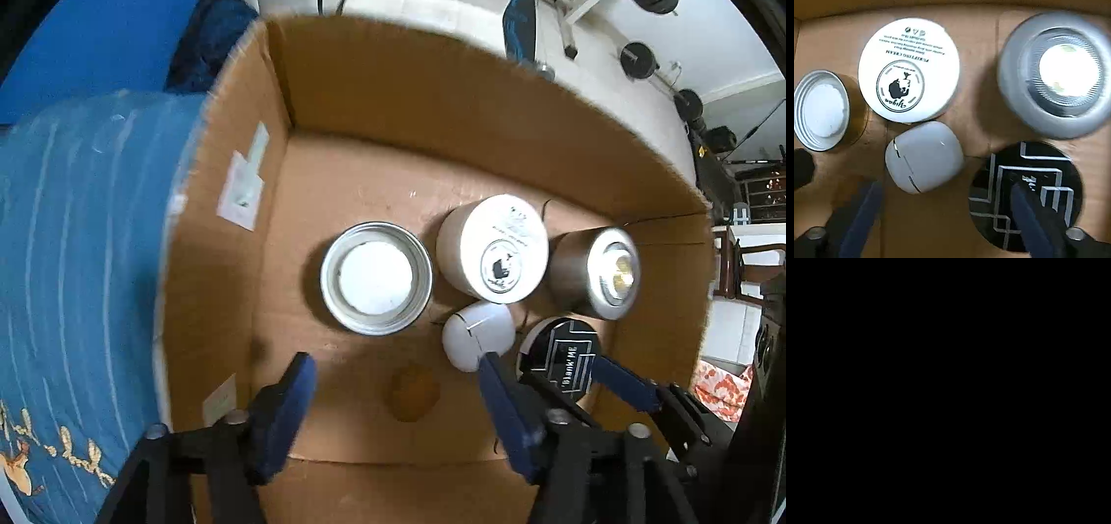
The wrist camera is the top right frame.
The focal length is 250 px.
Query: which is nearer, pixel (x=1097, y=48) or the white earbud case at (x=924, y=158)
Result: Pixel (x=1097, y=48)
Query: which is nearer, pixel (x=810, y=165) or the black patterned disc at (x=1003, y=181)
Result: Pixel (x=810, y=165)
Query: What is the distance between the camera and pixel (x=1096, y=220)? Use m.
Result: Roughly 0.158m
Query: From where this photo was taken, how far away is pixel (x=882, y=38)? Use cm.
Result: Roughly 14.5cm
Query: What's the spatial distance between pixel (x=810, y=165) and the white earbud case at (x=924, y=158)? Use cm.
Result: Roughly 7.9cm
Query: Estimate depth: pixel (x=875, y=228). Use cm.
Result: Roughly 19.6cm
